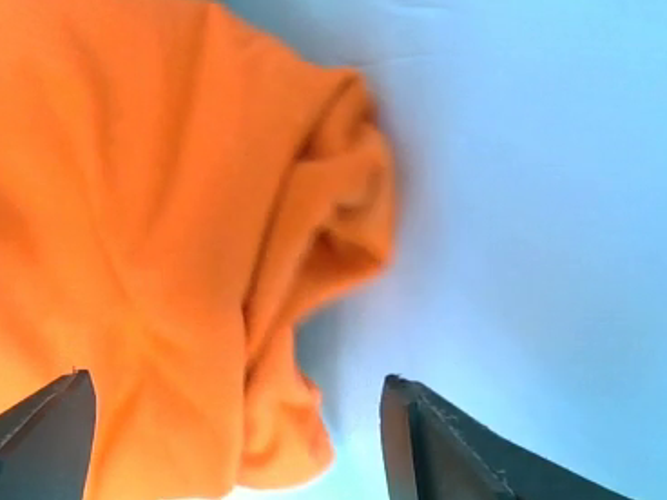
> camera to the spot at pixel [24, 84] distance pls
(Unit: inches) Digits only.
6.4
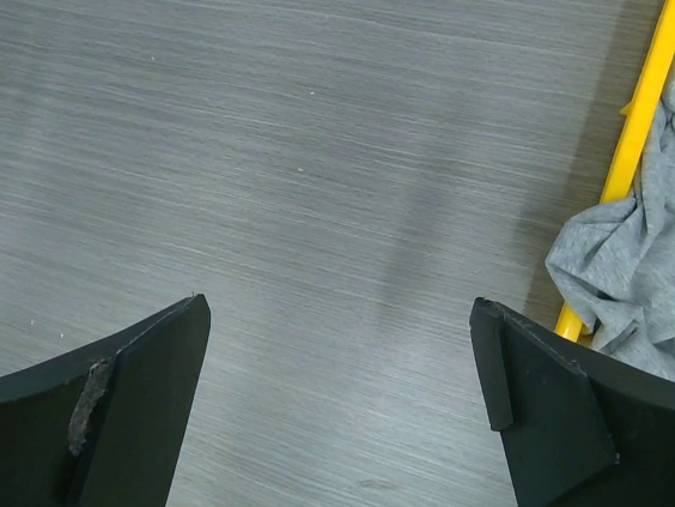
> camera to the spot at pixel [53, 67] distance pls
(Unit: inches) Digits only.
17.5
